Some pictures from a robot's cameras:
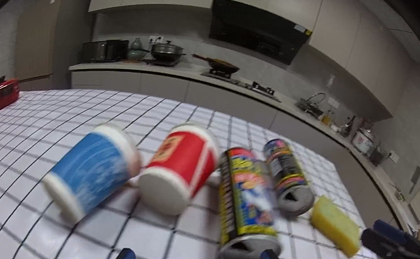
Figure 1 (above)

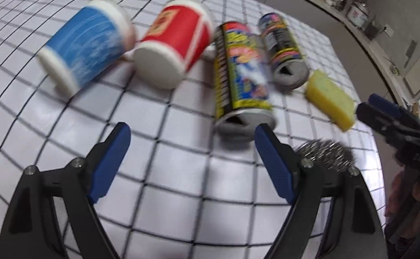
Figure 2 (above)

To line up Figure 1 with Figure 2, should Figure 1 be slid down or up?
Up.
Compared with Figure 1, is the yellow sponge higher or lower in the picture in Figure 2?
Higher.
